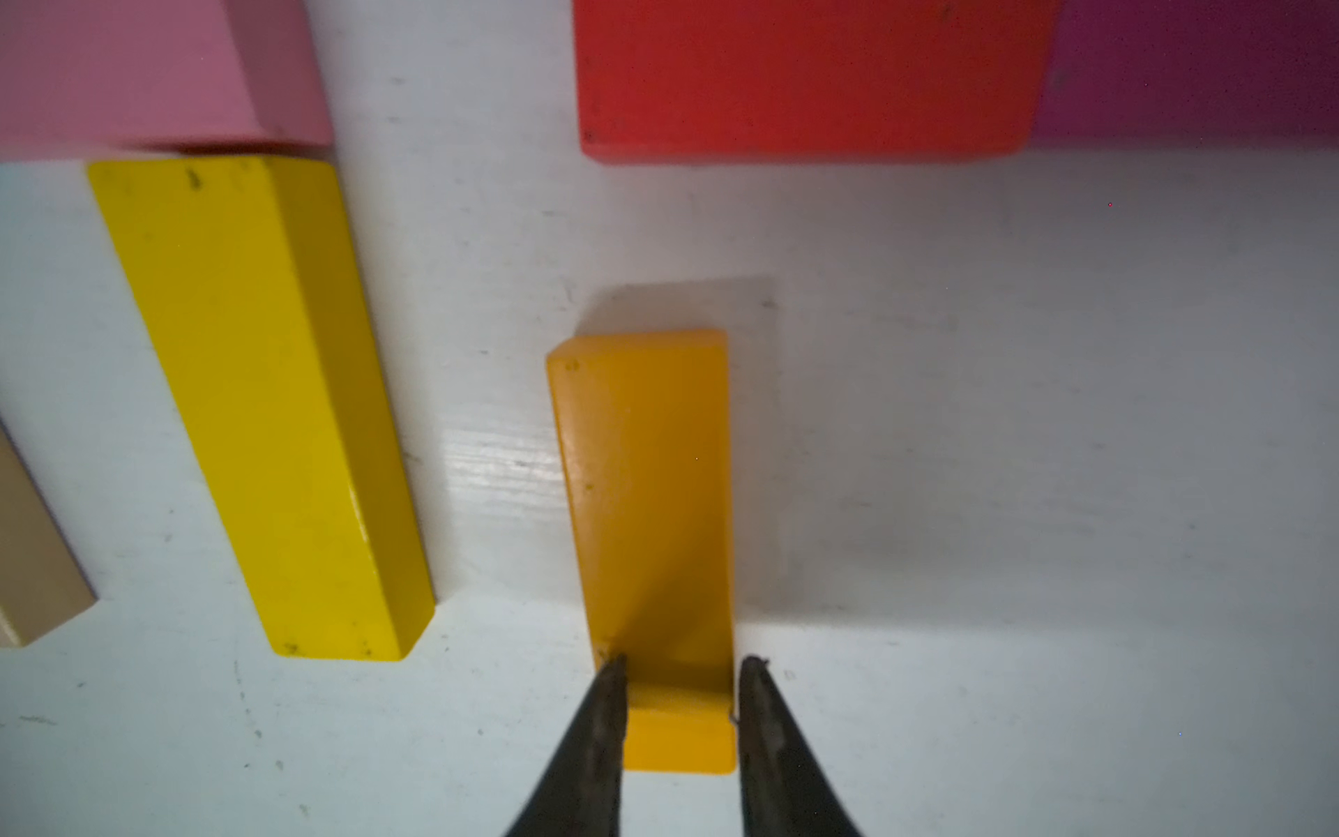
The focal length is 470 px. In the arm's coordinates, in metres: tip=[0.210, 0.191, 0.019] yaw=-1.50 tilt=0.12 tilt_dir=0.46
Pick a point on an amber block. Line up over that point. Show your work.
Amber block: at (645, 494)
Going straight down, the gripper lands at: (669, 685)
Error right in the picture ≈ -0.004 m
Error up in the picture ≈ 0.041 m
Picture right, in the arm's axes = (cos(yaw), sin(yaw)) = (cos(-1.50), sin(-1.50)) = (0.071, -0.997)
Picture up, in the arm's axes = (-sin(yaw), cos(yaw)) = (0.997, 0.071)
Move = error right · picture right + error up · picture up = -0.004 · (0.071, -0.997) + 0.041 · (0.997, 0.071) = (0.041, 0.007) m
Target = tip + move = (0.210, 0.191) + (0.041, 0.007) = (0.251, 0.198) m
Length of the move = √(0.041² + 0.007²) = 0.042 m
Already lined up (within 0.02 m)? 0.042 ≥ 0.02, so no
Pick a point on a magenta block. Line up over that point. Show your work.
Magenta block: at (1188, 65)
Going straight down, the gripper lands at: (669, 685)
Error right in the picture ≈ 0.063 m
Error up in the picture ≈ 0.098 m
Picture right, in the arm's axes = (cos(yaw), sin(yaw)) = (cos(-1.50), sin(-1.50)) = (0.071, -0.997)
Picture up, in the arm's axes = (-sin(yaw), cos(yaw)) = (0.997, 0.071)
Move = error right · picture right + error up · picture up = 0.063 · (0.071, -0.997) + 0.098 · (0.997, 0.071) = (0.102, -0.056) m
Target = tip + move = (0.210, 0.191) + (0.102, -0.056) = (0.312, 0.135) m
Length of the move = √(0.102² + (-0.056)²) = 0.116 m
Already lined up (within 0.02 m)? 0.116 ≥ 0.02, so no
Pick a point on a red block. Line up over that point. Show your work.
Red block: at (803, 72)
Going straight down, the gripper lands at: (669, 685)
Error right in the picture ≈ 0.016 m
Error up in the picture ≈ 0.098 m
Picture right, in the arm's axes = (cos(yaw), sin(yaw)) = (cos(-1.50), sin(-1.50)) = (0.071, -0.997)
Picture up, in the arm's axes = (-sin(yaw), cos(yaw)) = (0.997, 0.071)
Move = error right · picture right + error up · picture up = 0.016 · (0.071, -0.997) + 0.098 · (0.997, 0.071) = (0.099, -0.009) m
Target = tip + move = (0.210, 0.191) + (0.099, -0.009) = (0.309, 0.182) m
Length of the move = √(0.099² + (-0.009)²) = 0.099 m
Already lined up (within 0.02 m)? 0.099 ≥ 0.02, so no
